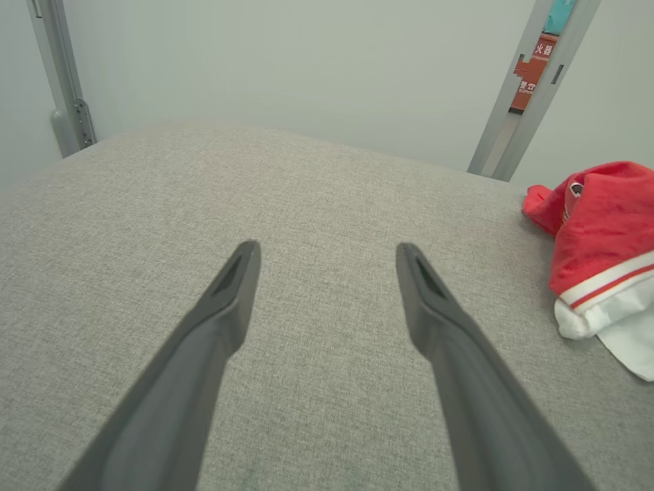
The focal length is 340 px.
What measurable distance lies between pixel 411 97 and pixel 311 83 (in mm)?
211

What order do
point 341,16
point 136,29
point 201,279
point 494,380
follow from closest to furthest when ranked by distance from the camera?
point 494,380, point 201,279, point 341,16, point 136,29

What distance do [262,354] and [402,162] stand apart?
337 mm

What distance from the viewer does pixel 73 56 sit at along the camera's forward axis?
28.93 inches

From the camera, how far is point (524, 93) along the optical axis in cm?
64.8

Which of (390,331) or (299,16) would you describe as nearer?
(390,331)

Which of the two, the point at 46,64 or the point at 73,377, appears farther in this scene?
the point at 46,64

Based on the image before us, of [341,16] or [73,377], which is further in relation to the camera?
[341,16]

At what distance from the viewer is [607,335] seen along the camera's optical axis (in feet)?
0.795

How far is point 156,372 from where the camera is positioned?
64mm

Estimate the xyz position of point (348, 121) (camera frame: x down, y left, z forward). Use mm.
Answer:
(-275, -47, 735)

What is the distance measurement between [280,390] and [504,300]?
7.00 inches

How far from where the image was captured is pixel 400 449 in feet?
0.580

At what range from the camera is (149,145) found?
39.4cm

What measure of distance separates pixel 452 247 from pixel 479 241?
0.114 feet

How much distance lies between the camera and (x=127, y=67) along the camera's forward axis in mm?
743

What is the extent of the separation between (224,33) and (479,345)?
797 mm

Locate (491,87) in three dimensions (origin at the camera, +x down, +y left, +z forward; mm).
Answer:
(-312, -323, 650)

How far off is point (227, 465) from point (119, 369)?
8.1 centimetres

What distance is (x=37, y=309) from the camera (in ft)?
0.666

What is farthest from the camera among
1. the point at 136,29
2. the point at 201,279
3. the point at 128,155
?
the point at 136,29

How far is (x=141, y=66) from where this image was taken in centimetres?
73.8

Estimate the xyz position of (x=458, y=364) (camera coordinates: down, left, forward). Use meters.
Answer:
(0.024, -0.027, 0.069)
